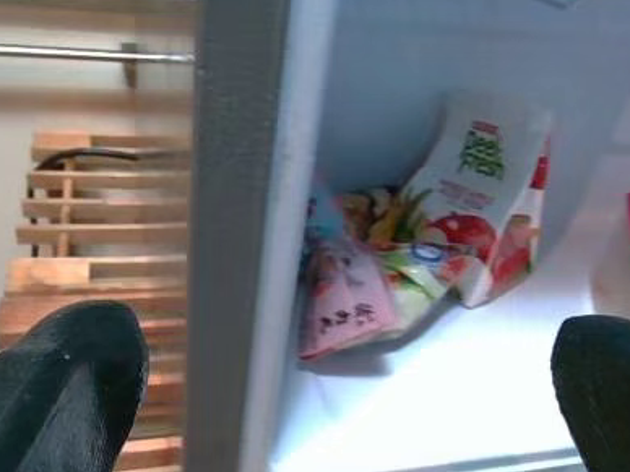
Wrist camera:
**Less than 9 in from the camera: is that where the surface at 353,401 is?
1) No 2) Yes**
1) No

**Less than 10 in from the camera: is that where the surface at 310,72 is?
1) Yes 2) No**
1) Yes

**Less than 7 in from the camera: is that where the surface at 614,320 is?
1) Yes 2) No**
1) Yes

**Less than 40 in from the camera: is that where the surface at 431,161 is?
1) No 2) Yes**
2) Yes

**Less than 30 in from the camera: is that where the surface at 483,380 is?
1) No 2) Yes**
2) Yes

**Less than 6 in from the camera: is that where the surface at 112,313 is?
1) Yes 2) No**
1) Yes

